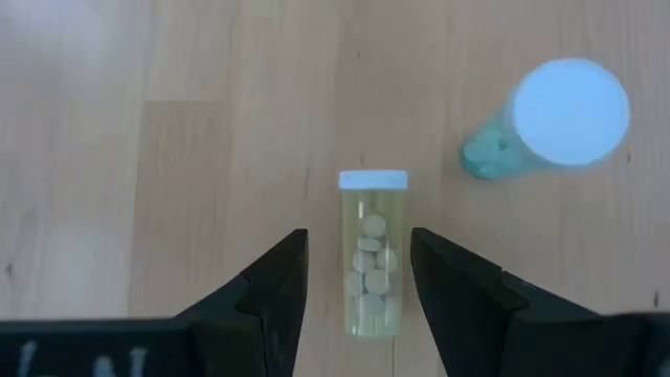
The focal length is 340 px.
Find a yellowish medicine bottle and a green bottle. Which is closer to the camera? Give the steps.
Yellowish medicine bottle: at (374, 254), depth: about 14.2 cm
Green bottle: at (544, 125), depth: about 8.1 cm
Depths: 8.1 < 14.2
Closer to the camera: green bottle
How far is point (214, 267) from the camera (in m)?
0.15
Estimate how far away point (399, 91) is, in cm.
14.6
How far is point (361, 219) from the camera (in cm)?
14.4
